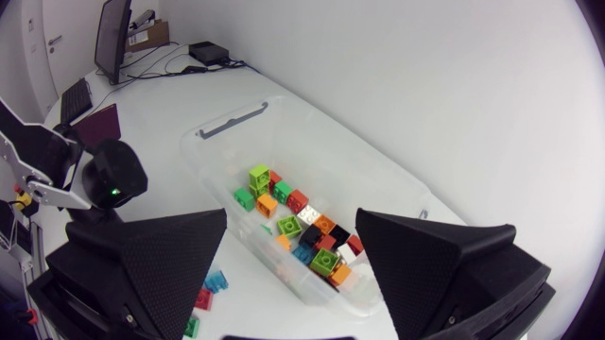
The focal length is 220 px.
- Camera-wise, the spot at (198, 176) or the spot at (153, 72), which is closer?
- The spot at (198, 176)
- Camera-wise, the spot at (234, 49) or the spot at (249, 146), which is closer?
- The spot at (249, 146)
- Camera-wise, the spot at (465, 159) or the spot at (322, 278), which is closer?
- The spot at (322, 278)
